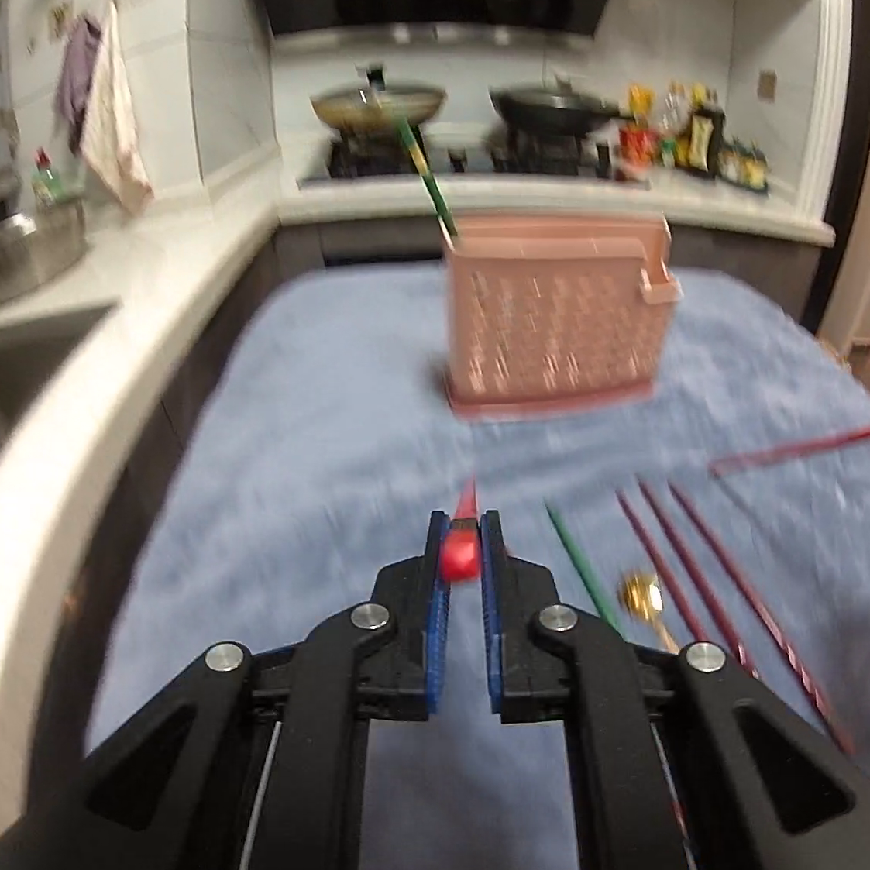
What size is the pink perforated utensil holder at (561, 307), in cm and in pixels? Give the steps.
Physical span ≈ 16.1 cm
Opposite edges: (561, 213), (566, 411)
Span in pixels = sqrt((566 - 561)^2 + (411 - 213)^2) = 198 px
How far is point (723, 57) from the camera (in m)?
1.103
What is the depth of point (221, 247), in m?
0.586
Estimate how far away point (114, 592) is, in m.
0.267
